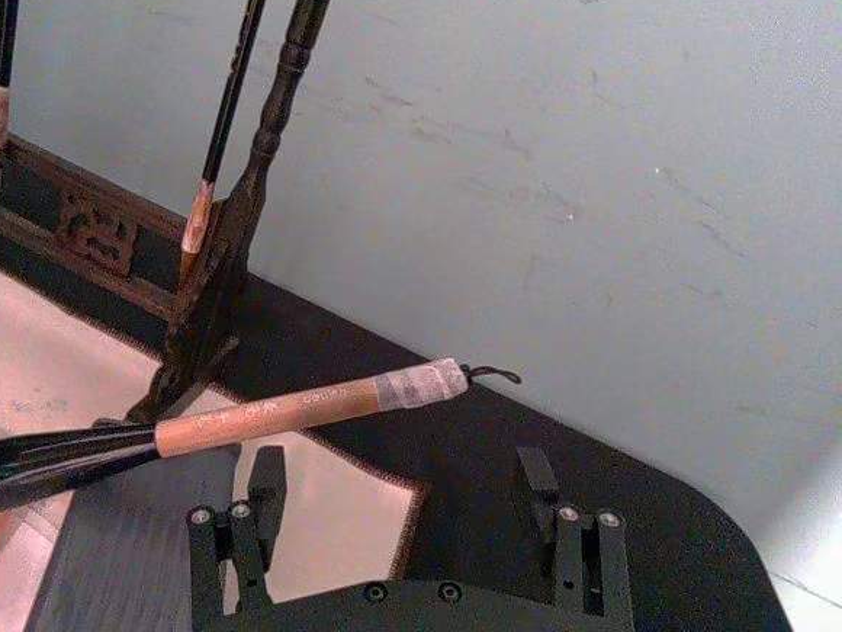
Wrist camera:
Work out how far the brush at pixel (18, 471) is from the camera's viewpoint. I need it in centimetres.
19.2 cm

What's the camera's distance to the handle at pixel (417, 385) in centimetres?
20.5 cm

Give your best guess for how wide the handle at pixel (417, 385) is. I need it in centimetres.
1.3 cm

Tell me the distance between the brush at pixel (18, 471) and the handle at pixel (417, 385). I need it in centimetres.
14.0 cm

